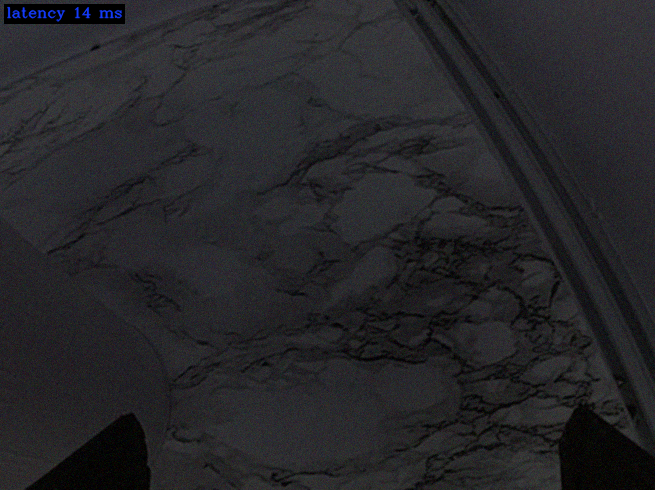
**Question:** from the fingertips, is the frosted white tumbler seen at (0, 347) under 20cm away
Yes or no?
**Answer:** yes

